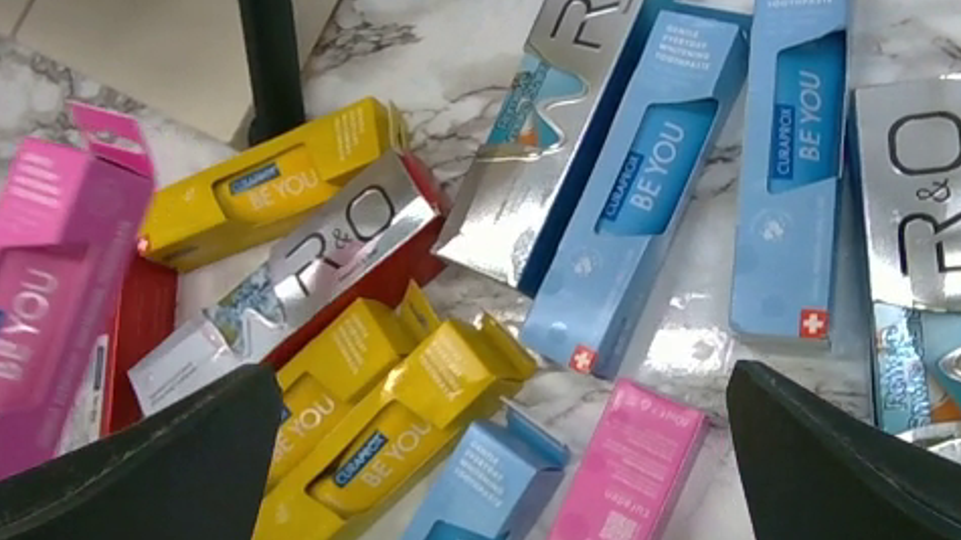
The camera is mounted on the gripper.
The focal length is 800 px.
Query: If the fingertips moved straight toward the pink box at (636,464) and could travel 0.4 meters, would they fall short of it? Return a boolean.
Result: false
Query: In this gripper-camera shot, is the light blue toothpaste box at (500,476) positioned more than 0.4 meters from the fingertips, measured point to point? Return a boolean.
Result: false
